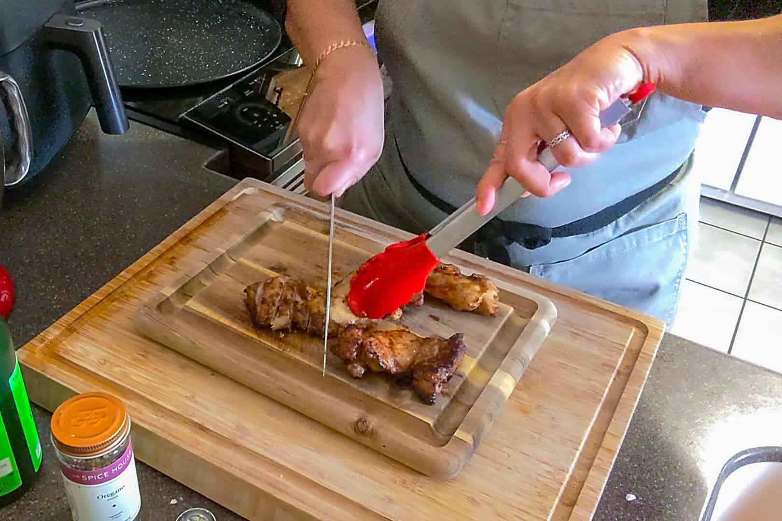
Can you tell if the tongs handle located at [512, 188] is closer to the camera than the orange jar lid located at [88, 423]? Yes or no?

No

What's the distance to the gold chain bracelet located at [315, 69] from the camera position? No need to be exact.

About 0.91 metres

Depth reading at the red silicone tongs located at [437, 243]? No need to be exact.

About 0.81 metres

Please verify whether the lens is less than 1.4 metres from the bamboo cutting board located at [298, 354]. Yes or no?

Yes

